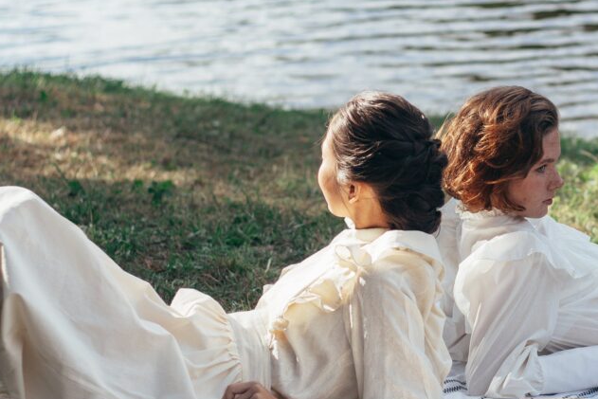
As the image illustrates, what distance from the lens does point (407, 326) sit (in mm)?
4103

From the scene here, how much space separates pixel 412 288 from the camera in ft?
13.6

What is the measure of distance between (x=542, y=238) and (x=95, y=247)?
1533mm

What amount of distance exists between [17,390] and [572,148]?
5583 millimetres

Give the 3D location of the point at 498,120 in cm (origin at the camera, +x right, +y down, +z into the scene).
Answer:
(66, -26, 449)

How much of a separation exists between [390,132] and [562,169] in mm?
4115

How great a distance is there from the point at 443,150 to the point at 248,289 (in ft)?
4.59

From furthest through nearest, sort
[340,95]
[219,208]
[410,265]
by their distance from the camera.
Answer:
[340,95] > [219,208] > [410,265]

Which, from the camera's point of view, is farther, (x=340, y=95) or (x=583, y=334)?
(x=340, y=95)

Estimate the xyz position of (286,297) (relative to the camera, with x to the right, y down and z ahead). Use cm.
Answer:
(-4, 31, 434)

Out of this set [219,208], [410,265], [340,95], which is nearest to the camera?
[410,265]

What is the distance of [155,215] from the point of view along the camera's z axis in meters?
6.69

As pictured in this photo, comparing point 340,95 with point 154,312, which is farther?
point 340,95

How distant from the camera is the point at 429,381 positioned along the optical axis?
4.19m

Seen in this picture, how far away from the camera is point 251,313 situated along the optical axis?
4456 millimetres

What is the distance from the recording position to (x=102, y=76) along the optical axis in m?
12.1

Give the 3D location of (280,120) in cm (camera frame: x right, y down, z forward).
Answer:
(-12, -53, 918)

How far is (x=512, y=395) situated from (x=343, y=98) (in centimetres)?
770

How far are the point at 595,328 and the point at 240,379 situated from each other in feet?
4.25

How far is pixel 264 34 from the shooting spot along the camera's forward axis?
13.9 m

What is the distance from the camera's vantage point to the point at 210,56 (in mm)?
13309

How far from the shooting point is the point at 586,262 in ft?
15.6
